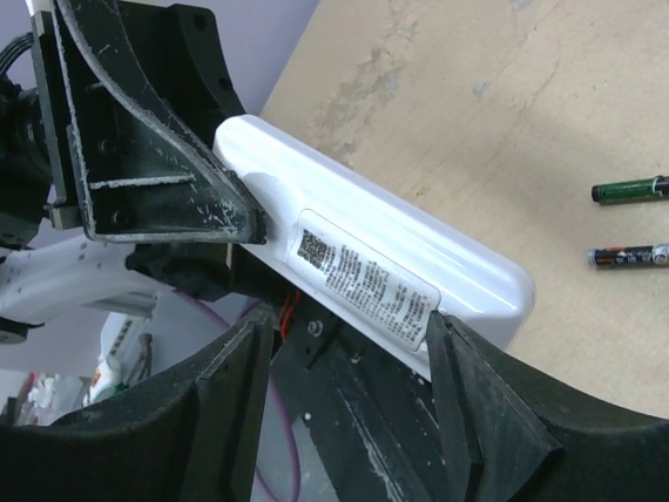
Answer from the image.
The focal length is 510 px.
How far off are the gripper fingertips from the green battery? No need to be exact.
Measured at the fingertips, my distance to the green battery is 19 cm.
